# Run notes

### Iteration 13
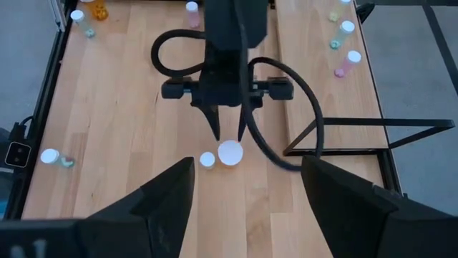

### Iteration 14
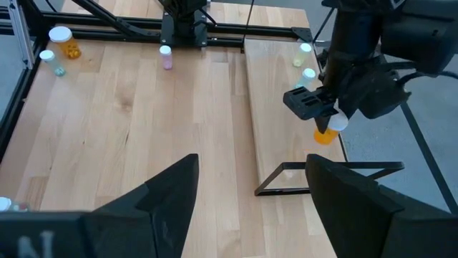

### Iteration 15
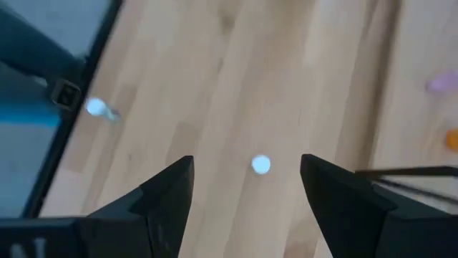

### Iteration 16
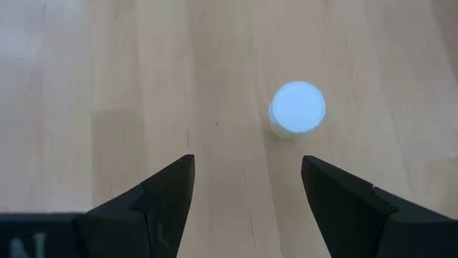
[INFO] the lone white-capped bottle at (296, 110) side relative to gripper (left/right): right
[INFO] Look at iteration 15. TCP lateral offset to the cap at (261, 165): 3.7 cm to the right
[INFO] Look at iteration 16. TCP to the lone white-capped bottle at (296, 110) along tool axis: 1.3 cm
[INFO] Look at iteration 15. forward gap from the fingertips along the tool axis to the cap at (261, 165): 19.9 cm
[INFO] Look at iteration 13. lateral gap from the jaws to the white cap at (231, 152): 0.7 cm to the left
